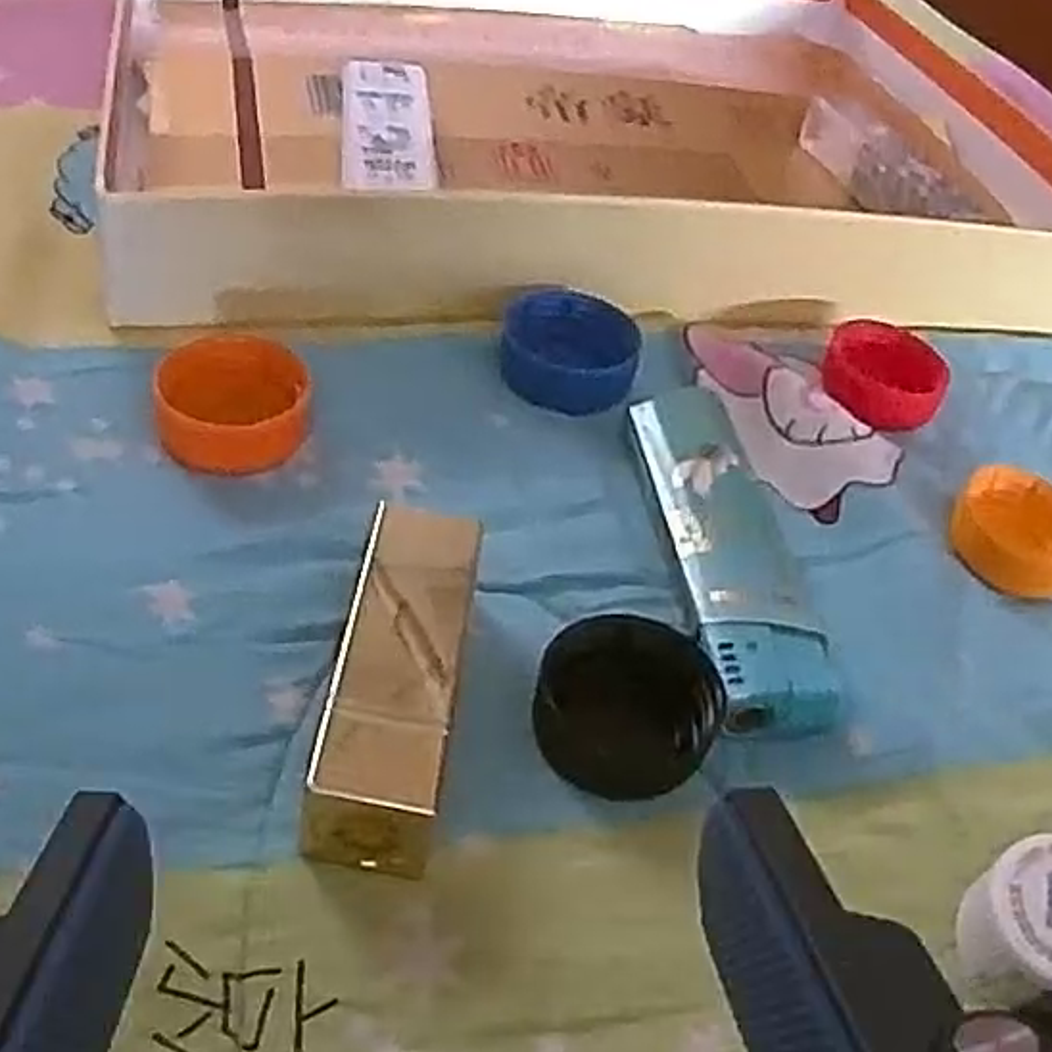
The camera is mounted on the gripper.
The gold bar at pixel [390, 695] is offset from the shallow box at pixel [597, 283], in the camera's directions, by 0.04 m to the left, 0.08 m down and 0.10 m back.
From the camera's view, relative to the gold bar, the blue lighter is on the right.
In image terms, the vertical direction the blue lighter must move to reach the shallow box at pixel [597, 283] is up.
